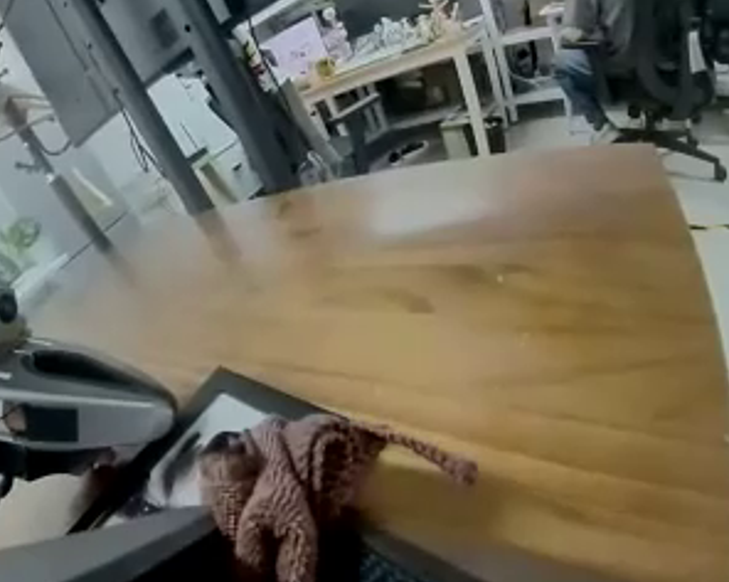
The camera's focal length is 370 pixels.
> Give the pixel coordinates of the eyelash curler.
No eyelash curler in this image.
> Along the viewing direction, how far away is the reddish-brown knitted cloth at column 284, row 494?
Around 8.4 cm.
